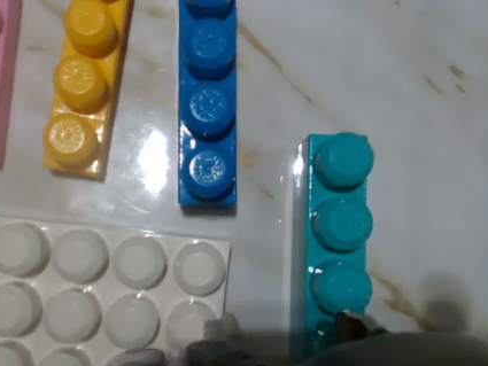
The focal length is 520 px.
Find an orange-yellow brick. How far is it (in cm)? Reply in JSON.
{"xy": [78, 131], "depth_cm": 27.3}
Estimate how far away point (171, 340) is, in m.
0.268
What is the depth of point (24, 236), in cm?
26.9
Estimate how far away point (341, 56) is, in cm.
31.7
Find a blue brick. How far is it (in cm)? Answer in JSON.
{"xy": [208, 75], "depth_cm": 26.8}
